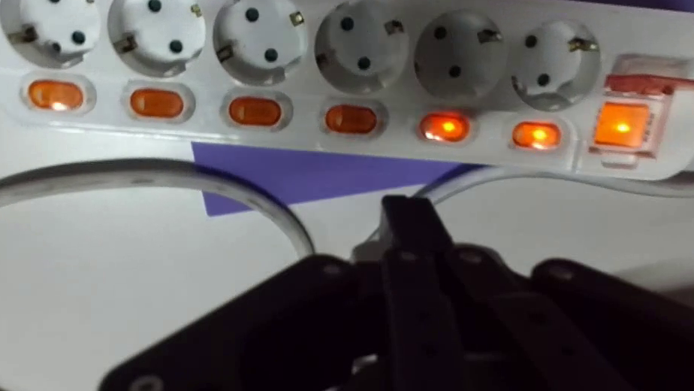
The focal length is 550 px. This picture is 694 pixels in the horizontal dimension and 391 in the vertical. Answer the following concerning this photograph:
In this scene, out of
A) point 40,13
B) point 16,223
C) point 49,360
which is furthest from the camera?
point 49,360

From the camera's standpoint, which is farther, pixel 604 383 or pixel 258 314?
pixel 258 314

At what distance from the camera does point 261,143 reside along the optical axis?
9.46 inches

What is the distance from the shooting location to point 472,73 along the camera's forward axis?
0.253m

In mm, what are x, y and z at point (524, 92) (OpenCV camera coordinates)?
(81, -47, 255)

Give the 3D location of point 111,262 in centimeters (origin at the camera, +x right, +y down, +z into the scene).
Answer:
(-12.7, 3.6, 29.1)

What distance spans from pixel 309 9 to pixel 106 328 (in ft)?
0.691

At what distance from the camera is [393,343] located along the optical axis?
9.2 cm

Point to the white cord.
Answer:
[143,176]

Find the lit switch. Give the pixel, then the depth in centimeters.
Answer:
(443, 125), 24.5 centimeters

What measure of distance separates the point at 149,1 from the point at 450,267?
0.178 meters

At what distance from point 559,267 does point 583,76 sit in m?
0.158

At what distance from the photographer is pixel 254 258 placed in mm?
300

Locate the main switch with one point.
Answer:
(622, 125)

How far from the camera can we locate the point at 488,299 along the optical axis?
10.9cm

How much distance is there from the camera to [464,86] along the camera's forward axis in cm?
25.3

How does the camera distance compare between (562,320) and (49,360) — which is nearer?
(562,320)

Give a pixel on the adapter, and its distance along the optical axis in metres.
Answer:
[312, 88], 0.233 metres

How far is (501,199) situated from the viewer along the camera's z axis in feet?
0.998

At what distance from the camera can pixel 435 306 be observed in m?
0.103
